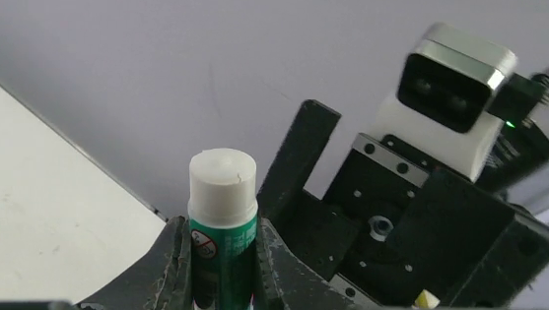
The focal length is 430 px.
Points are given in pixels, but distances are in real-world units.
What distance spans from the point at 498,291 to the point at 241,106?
552 millimetres

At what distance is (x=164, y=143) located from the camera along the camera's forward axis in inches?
29.05

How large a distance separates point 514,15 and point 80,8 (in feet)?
2.08

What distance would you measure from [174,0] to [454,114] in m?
0.51

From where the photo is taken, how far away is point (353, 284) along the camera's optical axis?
0.795 feet

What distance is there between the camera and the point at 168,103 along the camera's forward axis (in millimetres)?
704

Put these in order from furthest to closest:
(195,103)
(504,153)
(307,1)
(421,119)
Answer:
(195,103)
(307,1)
(504,153)
(421,119)

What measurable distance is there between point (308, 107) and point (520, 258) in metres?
0.12

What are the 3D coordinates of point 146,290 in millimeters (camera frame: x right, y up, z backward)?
(-25, -26, -80)

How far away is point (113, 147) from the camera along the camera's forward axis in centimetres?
73.9

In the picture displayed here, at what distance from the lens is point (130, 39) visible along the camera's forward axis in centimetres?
65.4

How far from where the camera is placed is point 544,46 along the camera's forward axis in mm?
674

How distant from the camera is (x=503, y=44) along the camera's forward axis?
2.197ft

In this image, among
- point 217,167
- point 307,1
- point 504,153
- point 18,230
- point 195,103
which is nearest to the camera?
point 217,167

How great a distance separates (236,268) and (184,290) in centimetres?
4.0

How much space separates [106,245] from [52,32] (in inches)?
13.49

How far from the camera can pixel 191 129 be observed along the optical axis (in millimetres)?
726

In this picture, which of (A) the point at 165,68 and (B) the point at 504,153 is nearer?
(B) the point at 504,153

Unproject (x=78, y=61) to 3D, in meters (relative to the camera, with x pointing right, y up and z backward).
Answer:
(-0.316, 0.151, -0.666)

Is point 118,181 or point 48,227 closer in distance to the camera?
point 48,227

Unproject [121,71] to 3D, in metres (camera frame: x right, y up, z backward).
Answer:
(-0.248, 0.135, -0.676)

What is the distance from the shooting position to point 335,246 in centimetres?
24.3
